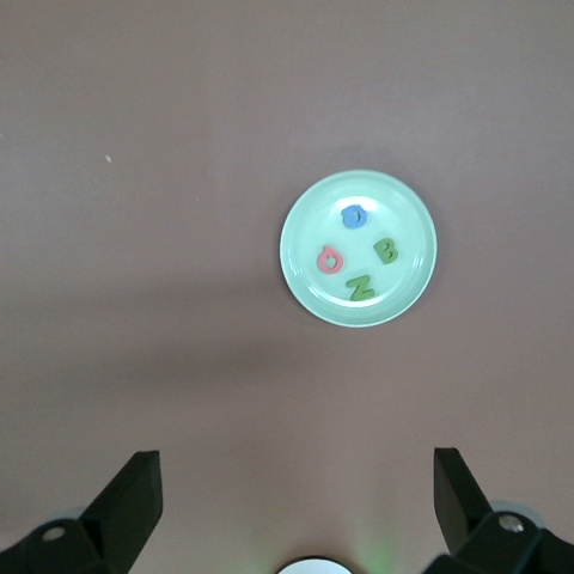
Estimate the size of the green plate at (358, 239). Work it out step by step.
Physical size ~ 19.9 cm
Opposite edges: (358, 170), (358, 327)
Size in the image = 327 - 170 = 157 px
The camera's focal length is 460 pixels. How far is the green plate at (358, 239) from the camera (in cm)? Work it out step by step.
Distance from the camera = focal length * physical size / size in the image = 460 * 19.9 / 157 = 58.3 cm
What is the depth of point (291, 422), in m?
0.648
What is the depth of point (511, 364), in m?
0.639
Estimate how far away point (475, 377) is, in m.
0.641
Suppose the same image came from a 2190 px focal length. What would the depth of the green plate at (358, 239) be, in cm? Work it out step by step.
Distance from the camera = focal length * physical size / size in the image = 2190 * 19.9 / 157 = 277.6 cm
